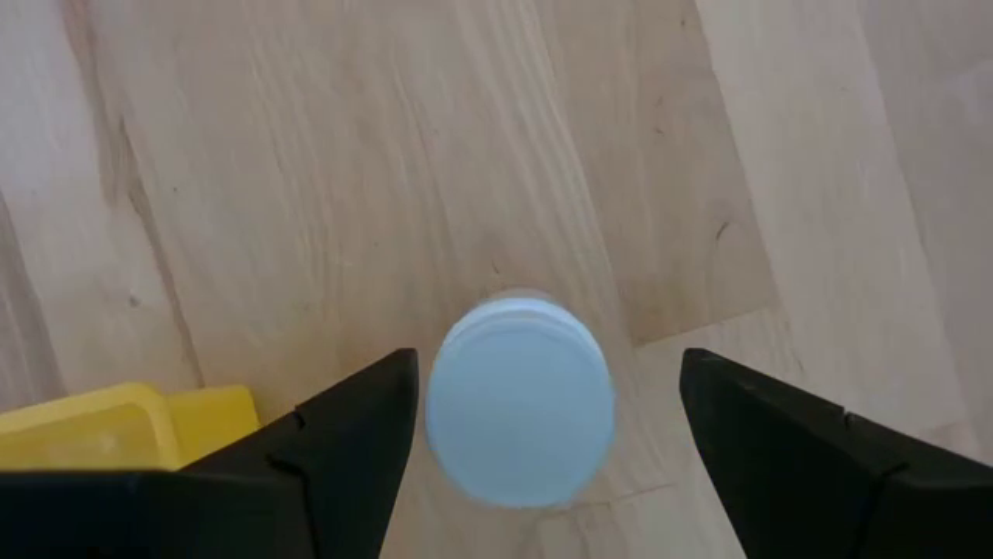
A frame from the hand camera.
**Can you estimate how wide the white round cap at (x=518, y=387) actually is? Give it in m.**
Around 0.037 m.

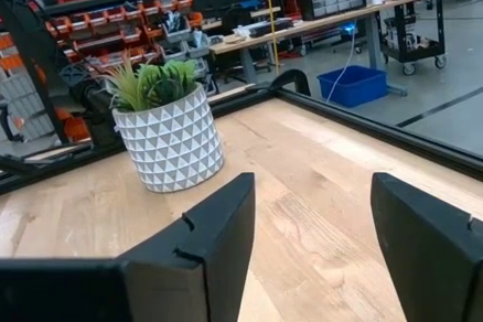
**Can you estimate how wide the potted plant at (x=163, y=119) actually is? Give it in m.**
Around 0.122 m.

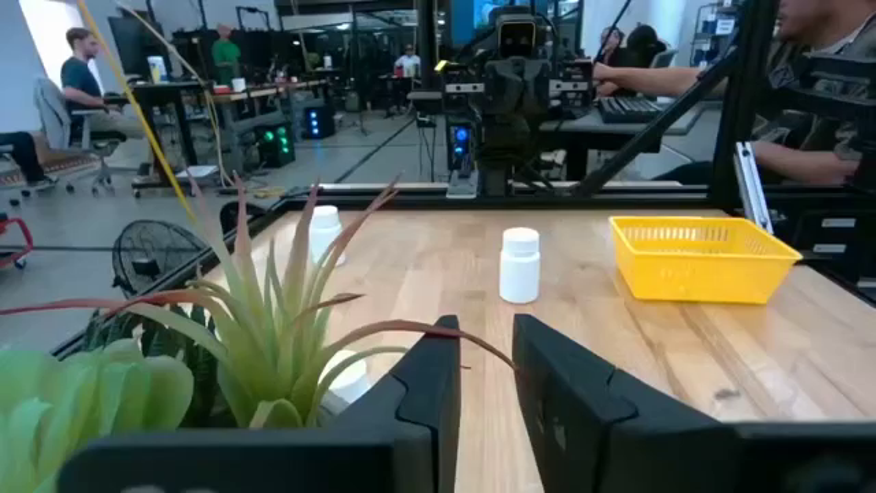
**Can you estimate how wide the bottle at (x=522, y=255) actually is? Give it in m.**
Around 0.038 m.

